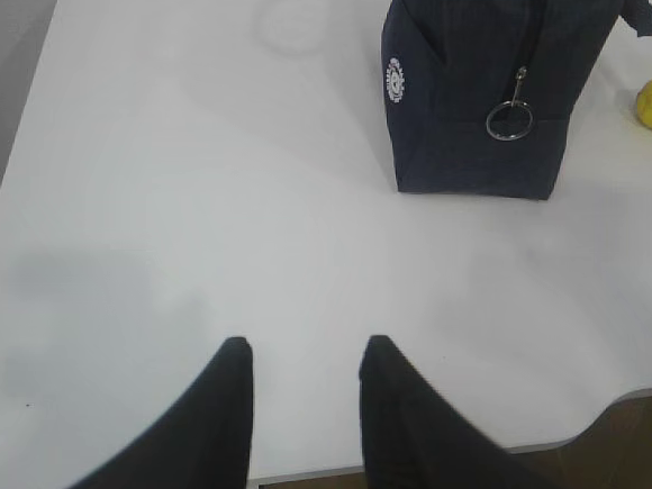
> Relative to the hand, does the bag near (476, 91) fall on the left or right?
right
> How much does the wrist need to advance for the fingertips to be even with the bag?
280 mm
